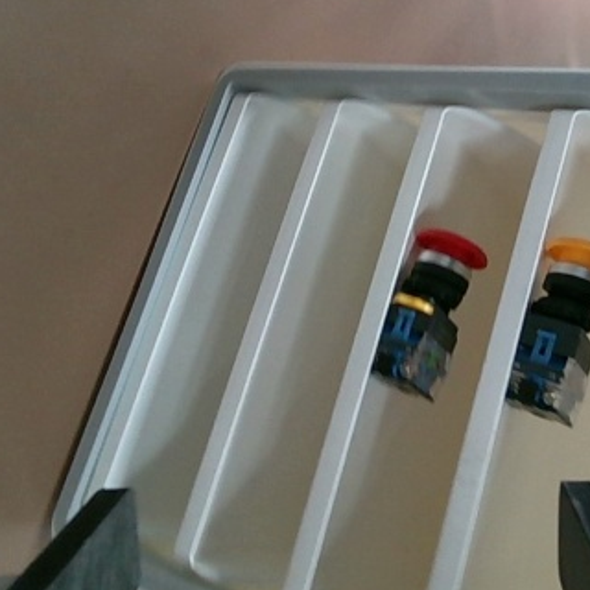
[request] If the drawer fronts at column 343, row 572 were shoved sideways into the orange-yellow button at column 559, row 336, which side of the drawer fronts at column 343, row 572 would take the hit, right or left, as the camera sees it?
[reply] right
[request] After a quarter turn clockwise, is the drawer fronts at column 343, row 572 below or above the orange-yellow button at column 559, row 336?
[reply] above
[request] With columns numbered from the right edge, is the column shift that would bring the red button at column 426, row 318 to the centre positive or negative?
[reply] positive
